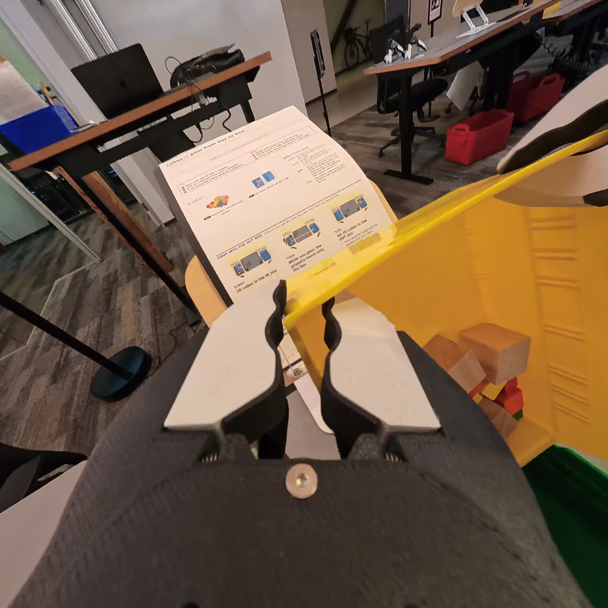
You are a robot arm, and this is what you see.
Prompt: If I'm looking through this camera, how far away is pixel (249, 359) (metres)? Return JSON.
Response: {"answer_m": 0.080}

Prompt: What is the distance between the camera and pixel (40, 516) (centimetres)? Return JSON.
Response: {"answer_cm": 52.2}

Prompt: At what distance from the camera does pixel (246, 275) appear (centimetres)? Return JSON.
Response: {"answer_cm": 37.9}

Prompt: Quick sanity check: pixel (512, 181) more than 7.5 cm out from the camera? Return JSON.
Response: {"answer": true}

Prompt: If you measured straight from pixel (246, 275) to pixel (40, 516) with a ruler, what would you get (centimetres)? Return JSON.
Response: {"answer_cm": 67.6}

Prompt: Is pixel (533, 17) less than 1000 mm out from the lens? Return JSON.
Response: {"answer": false}

